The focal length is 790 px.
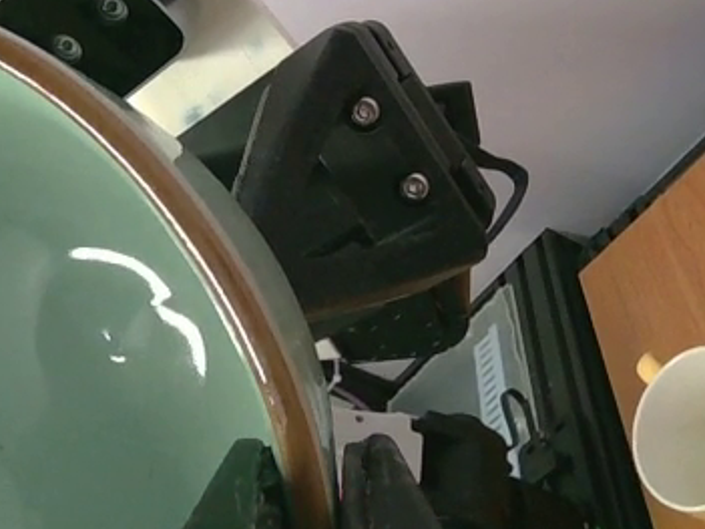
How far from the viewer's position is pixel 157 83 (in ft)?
0.74

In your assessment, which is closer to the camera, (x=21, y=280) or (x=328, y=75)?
(x=21, y=280)

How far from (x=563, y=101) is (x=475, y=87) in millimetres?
79

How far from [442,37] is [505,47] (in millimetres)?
53

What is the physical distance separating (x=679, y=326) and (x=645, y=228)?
104 mm

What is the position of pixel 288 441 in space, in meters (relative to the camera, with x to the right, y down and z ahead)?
(-0.007, 0.018, 0.081)

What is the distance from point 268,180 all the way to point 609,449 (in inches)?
19.99

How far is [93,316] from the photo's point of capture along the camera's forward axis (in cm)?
12.9

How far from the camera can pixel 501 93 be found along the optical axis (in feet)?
2.26

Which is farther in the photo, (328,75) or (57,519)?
(328,75)

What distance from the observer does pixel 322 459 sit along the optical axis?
0.08 meters

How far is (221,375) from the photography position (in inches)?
4.61

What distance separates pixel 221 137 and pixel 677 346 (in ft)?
1.51

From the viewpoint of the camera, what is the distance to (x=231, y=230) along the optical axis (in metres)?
0.08

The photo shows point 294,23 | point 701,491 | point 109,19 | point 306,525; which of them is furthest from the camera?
point 294,23

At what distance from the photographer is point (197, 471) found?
0.407ft

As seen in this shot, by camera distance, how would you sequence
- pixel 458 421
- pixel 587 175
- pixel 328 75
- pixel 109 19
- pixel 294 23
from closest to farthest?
1. pixel 328 75
2. pixel 109 19
3. pixel 458 421
4. pixel 294 23
5. pixel 587 175

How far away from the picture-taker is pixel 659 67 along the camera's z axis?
2.180 feet

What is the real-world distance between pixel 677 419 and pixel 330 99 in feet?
1.10

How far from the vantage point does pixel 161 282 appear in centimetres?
11.9

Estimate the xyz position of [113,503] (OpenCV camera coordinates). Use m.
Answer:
(-0.040, 0.040, 0.133)

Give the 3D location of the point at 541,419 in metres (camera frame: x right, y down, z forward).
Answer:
(0.153, 0.125, 0.665)

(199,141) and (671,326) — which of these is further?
(671,326)
